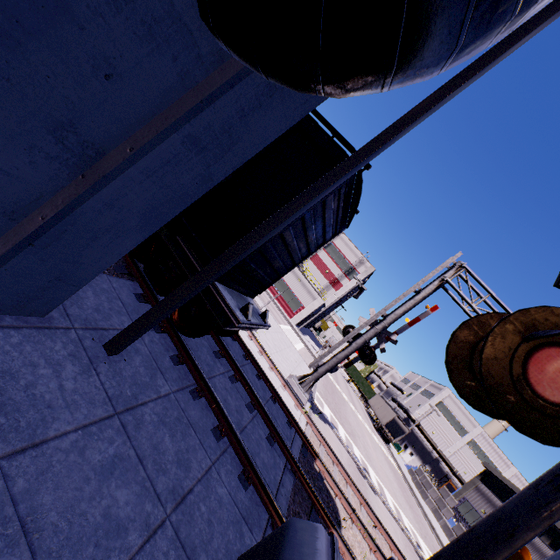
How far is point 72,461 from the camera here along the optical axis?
2574 millimetres

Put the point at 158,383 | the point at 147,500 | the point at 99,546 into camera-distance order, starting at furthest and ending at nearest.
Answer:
the point at 158,383 > the point at 147,500 > the point at 99,546

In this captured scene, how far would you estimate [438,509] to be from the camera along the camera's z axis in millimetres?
29531

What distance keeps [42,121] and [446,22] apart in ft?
8.71

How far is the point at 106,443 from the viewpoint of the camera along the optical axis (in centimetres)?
298

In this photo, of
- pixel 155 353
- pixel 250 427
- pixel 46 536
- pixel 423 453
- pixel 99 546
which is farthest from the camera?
pixel 423 453

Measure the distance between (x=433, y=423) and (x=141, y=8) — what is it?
66142mm

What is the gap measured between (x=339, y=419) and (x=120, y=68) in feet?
70.0

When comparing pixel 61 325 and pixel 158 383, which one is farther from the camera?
pixel 158 383

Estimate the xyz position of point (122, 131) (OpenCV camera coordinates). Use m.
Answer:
(-1.34, -1.26, 2.37)

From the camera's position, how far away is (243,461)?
4871 millimetres

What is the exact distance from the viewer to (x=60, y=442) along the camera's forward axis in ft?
8.52

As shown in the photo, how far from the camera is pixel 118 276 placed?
18.4ft

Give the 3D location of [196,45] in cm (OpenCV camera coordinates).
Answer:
(-65, -183, 219)

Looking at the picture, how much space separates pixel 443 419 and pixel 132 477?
64353 millimetres

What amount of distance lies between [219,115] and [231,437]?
16.3 ft

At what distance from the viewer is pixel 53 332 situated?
10.9 feet

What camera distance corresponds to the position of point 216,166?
3078mm

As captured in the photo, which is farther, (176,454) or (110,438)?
(176,454)

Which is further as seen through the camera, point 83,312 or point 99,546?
point 83,312

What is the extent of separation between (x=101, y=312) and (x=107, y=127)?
3018 millimetres

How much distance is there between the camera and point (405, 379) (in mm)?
75375

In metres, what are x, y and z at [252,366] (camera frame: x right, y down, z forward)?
(-0.91, 2.83, 9.20)
